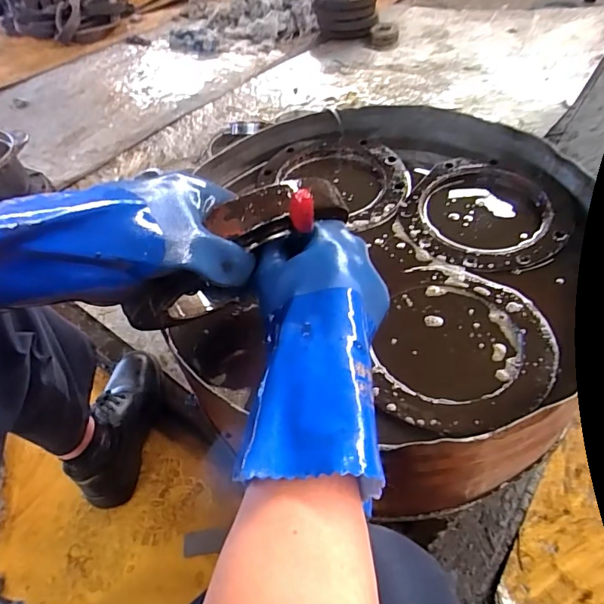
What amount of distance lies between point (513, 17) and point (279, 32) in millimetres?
909

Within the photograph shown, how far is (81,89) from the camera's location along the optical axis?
1.82 metres

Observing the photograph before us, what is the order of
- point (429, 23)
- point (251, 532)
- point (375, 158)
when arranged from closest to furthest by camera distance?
point (251, 532) → point (375, 158) → point (429, 23)

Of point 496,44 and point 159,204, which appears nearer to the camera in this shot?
point 159,204

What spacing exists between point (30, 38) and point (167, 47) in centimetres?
75.2

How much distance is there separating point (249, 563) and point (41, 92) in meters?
2.09

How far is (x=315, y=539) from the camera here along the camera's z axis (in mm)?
224

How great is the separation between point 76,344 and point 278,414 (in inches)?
21.33

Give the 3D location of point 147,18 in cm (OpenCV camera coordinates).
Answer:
(-77.0, -141.4, 233.6)

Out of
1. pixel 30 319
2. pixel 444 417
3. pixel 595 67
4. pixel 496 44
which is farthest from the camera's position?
pixel 496 44

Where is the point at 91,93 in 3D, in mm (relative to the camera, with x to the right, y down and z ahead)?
(-813, -804, 1810)

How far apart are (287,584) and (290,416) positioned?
80 mm

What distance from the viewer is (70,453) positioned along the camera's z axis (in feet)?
2.24

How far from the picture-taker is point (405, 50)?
1741 millimetres

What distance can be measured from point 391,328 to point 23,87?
1.97m

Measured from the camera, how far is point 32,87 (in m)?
1.83

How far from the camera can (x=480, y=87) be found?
1519 mm

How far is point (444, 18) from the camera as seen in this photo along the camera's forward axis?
6.028ft

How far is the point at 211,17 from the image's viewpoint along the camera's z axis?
2124 mm

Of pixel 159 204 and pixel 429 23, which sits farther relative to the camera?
pixel 429 23

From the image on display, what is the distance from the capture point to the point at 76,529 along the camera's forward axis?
2.470 ft

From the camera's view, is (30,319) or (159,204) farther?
(30,319)

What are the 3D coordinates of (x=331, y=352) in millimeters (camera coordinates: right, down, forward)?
(18, 30, 276)
